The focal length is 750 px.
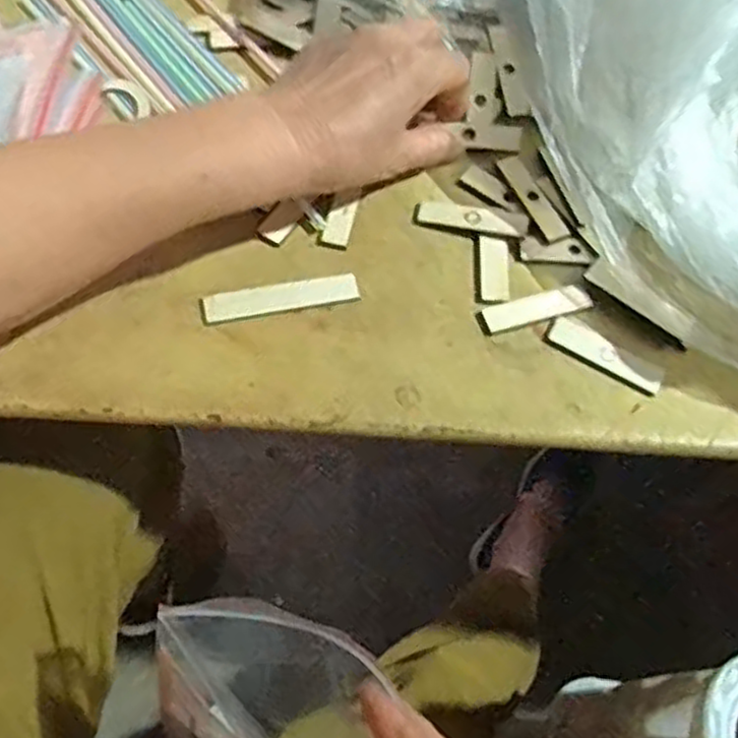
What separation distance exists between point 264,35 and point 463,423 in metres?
0.27

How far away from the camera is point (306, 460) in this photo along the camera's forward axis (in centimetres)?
111.2

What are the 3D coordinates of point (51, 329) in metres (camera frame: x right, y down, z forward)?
(-0.159, -0.020, 0.378)

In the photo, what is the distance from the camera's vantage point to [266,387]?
371mm

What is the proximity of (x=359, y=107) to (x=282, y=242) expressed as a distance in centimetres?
8.4

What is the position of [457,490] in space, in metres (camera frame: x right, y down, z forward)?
(0.127, 0.174, 1.077)

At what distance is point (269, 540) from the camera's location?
110.0 cm

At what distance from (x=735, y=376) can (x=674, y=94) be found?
143mm

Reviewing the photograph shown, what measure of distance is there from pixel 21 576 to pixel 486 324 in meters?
0.28

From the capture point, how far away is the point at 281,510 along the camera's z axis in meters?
1.11

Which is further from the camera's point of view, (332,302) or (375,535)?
(375,535)

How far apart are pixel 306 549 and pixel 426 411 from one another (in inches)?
30.54

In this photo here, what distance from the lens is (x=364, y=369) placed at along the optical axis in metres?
0.38

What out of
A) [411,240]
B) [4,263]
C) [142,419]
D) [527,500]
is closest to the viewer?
[4,263]

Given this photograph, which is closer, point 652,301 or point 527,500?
point 652,301

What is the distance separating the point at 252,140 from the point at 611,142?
0.615ft

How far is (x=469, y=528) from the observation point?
41.62 inches

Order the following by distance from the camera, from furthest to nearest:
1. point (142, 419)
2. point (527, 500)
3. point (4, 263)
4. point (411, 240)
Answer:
point (527, 500)
point (411, 240)
point (142, 419)
point (4, 263)

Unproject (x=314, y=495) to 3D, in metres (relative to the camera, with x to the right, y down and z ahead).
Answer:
(-0.080, 0.186, 1.110)

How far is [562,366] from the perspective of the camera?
0.39m

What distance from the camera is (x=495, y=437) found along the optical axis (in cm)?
37.0

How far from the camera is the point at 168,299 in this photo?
0.39 metres

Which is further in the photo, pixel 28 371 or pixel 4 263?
pixel 28 371
